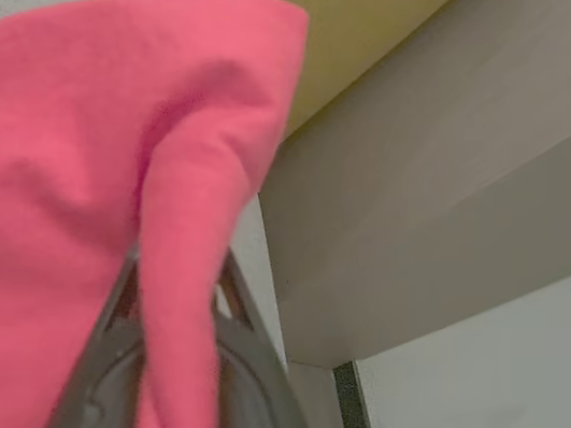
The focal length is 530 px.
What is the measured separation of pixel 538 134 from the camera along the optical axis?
46.9 centimetres

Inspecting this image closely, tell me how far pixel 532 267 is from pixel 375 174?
20.6 cm

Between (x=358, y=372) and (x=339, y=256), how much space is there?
1.100 ft

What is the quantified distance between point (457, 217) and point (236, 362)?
479 millimetres

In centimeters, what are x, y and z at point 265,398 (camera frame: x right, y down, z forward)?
(-0.3, 2.3, 6.6)

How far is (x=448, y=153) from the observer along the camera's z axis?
52.4 centimetres

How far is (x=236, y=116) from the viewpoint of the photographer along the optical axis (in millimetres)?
97

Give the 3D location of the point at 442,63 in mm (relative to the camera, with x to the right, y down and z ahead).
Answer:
(147, -145, 550)

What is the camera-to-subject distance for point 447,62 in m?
0.545

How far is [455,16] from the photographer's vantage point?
21.71 inches

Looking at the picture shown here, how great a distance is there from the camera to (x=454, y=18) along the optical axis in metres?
0.551

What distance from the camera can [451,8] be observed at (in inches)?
21.91

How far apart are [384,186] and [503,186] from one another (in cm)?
11.1

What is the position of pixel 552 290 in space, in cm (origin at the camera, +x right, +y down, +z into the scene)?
(30.2, 8.9, 68.5)

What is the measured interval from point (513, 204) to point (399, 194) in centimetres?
9.6

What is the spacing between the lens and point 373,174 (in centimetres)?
57.9

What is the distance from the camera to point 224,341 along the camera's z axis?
7.4 centimetres
